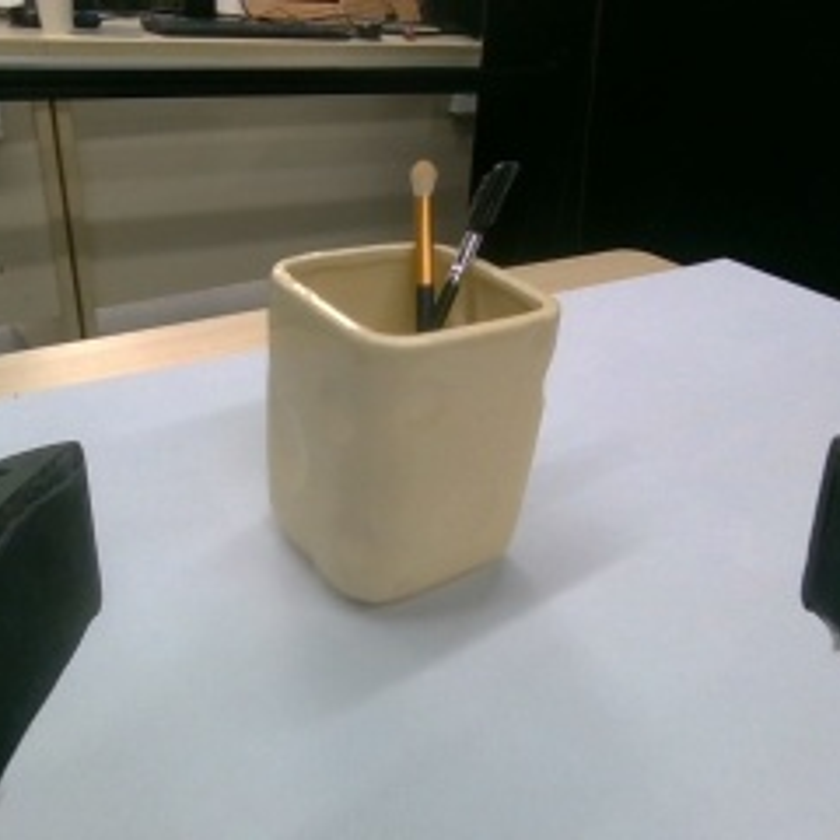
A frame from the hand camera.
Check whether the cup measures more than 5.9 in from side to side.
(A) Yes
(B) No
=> B
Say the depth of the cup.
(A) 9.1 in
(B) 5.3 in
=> A
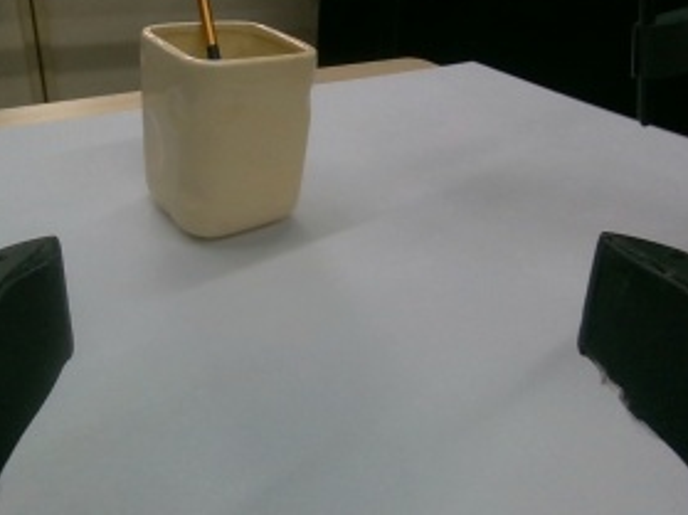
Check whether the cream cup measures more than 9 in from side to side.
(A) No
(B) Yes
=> A
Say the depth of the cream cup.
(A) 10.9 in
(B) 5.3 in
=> A
